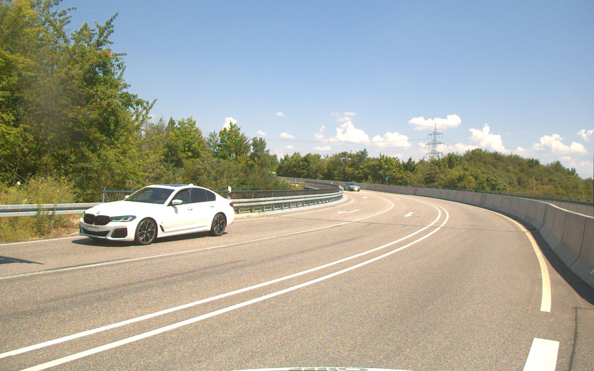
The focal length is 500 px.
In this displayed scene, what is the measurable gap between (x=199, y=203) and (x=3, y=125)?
30.3ft

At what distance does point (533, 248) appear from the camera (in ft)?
48.0

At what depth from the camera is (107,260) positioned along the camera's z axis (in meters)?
10.3

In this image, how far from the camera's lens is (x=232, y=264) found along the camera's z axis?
999cm

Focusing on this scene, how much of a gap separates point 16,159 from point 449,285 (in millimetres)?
20913

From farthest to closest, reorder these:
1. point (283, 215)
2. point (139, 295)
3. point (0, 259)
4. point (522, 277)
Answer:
1. point (283, 215)
2. point (0, 259)
3. point (522, 277)
4. point (139, 295)

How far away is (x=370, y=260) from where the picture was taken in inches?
435

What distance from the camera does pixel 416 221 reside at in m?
24.3

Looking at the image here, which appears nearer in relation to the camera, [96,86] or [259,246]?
[259,246]

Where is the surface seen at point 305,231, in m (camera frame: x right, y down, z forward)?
(0.13, 1.65, 17.69)

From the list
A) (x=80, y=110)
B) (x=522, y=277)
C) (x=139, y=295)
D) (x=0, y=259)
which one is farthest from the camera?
(x=80, y=110)

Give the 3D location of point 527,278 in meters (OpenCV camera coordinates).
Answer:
(4.22, 1.71, 9.36)

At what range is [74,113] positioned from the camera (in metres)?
21.4

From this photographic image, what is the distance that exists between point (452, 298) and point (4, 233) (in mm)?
11421

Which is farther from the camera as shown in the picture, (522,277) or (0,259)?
(0,259)

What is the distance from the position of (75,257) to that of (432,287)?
24.1 ft

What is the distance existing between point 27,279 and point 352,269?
18.6ft

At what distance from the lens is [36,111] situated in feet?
70.1

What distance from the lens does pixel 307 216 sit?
82.2 ft

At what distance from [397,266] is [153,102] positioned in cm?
2140

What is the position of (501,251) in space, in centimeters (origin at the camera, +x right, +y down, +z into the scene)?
(541, 178, 1350)

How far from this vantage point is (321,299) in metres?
7.13
